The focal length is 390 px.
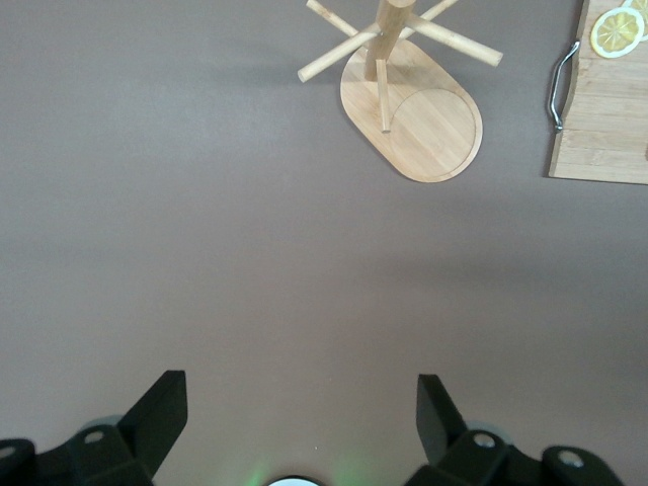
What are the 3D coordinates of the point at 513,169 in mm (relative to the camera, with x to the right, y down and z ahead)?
(268, -112, 561)

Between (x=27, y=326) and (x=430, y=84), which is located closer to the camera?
(x=430, y=84)

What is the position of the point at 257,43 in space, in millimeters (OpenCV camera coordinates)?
(-95, -280, 534)

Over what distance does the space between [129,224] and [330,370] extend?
39.4 centimetres

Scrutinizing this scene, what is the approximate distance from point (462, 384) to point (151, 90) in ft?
2.156

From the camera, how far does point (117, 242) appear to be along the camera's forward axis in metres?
0.608

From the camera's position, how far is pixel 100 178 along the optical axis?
585 millimetres

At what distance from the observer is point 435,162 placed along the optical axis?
1.817ft

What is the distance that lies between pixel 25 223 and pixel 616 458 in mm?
1043

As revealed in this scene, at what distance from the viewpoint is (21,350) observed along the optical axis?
66.0 cm

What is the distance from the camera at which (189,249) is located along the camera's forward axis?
1.990 feet

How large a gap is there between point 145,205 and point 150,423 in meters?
0.535

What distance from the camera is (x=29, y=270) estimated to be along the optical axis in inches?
24.60

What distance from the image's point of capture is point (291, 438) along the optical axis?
2.236 ft

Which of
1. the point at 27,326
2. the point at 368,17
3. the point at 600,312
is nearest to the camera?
the point at 368,17

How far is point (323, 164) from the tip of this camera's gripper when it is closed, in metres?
0.444

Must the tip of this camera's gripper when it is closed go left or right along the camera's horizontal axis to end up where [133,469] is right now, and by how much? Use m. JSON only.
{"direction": "left", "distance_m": 0.032}

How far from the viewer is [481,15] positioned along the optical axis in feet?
1.695

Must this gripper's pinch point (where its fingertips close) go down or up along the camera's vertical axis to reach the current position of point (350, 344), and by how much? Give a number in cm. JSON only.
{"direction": "down", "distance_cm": 9.5}

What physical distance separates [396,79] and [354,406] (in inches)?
20.32

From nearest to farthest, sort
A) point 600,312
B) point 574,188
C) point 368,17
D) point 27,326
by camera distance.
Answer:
point 368,17 → point 574,188 → point 600,312 → point 27,326

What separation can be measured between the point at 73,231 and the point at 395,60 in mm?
544

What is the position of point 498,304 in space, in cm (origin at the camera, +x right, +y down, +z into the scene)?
(26.7, 8.9, 61.0)

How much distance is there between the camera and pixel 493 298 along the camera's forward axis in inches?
23.93

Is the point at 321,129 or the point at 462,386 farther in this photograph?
the point at 462,386

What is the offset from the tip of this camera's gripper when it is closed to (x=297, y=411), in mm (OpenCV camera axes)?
(-41, 218, 504)
